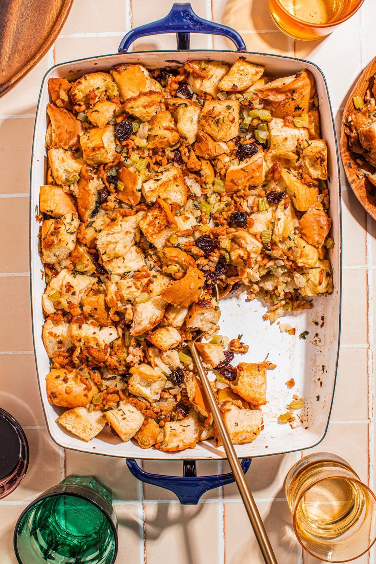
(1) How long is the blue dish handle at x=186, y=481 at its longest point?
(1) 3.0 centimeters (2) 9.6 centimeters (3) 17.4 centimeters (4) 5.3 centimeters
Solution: 2
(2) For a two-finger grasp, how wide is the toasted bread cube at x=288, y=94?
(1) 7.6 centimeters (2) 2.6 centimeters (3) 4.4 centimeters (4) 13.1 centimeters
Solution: 3
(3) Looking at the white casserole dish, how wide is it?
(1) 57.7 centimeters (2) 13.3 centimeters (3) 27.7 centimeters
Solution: 3
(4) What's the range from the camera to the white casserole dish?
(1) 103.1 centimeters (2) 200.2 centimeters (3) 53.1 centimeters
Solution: 3
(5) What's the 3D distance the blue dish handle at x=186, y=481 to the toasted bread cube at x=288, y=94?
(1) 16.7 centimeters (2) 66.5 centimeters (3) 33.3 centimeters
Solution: 3
